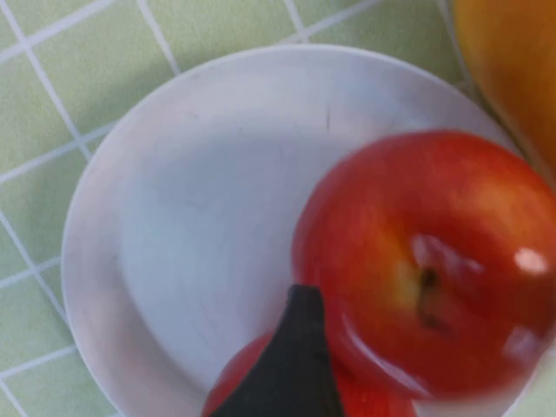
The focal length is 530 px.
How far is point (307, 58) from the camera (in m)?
0.181
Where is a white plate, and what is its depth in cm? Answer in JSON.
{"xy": [200, 218], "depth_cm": 21.6}
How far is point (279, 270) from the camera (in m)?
0.220
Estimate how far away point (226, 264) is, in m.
0.222
